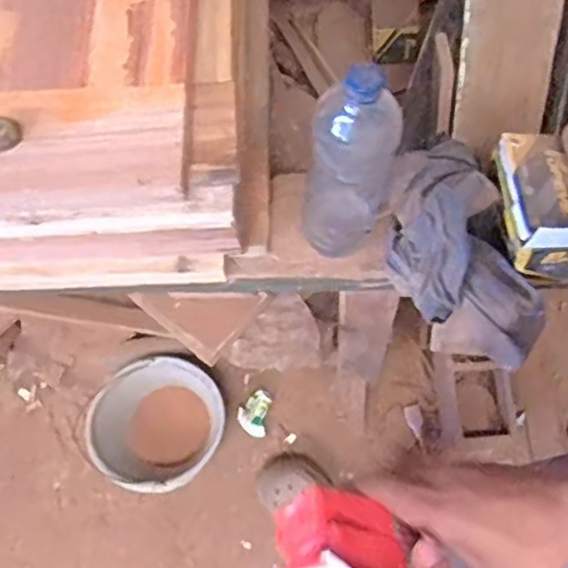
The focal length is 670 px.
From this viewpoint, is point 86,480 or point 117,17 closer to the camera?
point 117,17

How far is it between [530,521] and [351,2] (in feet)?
4.280

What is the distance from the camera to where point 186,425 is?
1482 millimetres

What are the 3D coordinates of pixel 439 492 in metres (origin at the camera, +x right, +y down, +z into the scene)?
(0.094, 0.123, 0.415)

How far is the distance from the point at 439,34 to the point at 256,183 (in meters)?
0.428

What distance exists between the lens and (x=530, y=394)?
4.948 ft

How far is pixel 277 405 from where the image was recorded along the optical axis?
4.948ft

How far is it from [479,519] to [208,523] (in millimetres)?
1148

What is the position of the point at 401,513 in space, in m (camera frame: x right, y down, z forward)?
(0.071, 0.135, 0.417)

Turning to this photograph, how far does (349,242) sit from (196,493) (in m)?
0.870

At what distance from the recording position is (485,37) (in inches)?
37.58

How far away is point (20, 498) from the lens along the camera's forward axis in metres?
1.506

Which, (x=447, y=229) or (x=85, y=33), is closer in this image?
(x=85, y=33)

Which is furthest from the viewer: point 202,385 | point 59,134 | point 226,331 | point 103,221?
point 202,385

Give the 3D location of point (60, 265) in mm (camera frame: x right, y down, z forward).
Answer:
(-231, -21, 714)

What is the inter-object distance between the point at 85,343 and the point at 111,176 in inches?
35.30

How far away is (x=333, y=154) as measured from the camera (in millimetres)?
597

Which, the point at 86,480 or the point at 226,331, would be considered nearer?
the point at 226,331

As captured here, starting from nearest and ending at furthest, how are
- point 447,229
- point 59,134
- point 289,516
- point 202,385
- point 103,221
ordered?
point 289,516, point 59,134, point 103,221, point 447,229, point 202,385

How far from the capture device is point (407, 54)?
1.475m

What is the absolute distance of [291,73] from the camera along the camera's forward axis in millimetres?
1489

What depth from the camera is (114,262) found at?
710mm

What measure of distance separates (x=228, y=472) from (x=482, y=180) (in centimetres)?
96.5
